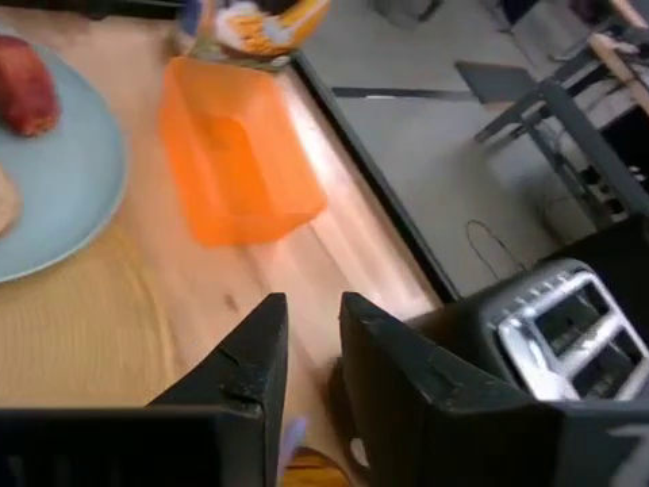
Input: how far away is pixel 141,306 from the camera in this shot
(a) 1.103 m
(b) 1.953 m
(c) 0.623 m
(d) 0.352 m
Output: d
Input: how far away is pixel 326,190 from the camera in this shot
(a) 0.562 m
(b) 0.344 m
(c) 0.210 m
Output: a
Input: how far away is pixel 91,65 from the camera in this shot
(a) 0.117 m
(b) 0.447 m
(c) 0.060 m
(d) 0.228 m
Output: b
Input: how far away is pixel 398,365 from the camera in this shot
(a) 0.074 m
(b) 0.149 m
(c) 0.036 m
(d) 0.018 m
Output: a
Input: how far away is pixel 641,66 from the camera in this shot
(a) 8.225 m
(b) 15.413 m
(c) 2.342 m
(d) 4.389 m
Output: c
